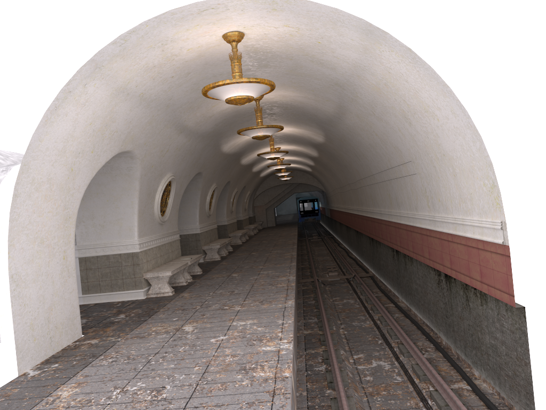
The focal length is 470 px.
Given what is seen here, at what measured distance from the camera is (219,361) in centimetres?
523

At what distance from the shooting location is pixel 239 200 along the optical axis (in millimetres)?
27584

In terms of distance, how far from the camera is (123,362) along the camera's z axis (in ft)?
18.2

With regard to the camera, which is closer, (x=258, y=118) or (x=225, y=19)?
(x=225, y=19)

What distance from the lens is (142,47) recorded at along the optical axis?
5.87m

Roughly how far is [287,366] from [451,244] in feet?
11.6

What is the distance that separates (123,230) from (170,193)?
2.27 m

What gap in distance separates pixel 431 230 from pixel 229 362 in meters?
4.53

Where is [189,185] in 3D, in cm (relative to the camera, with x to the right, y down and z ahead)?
(-271, -63, 1524)

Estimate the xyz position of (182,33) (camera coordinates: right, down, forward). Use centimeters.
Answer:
(-115, -217, 601)

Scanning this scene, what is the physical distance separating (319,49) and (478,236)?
131 inches

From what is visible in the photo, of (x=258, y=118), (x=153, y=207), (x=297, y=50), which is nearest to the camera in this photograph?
(x=297, y=50)

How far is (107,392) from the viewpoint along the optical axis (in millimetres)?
4624

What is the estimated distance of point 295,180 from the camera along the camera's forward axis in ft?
112

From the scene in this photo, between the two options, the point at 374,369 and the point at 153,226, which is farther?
the point at 153,226

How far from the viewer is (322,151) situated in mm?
17697

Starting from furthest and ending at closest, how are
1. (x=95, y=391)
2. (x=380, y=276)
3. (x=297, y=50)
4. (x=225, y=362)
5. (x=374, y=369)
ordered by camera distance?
(x=380, y=276), (x=374, y=369), (x=297, y=50), (x=225, y=362), (x=95, y=391)

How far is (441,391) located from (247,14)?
5.31m

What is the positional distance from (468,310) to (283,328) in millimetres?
2794

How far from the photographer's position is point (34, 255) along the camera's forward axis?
234 inches

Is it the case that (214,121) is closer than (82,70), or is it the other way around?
(82,70)

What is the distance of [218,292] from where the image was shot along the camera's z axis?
9.62m

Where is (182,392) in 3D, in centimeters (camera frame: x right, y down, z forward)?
(-85, 175, 443)
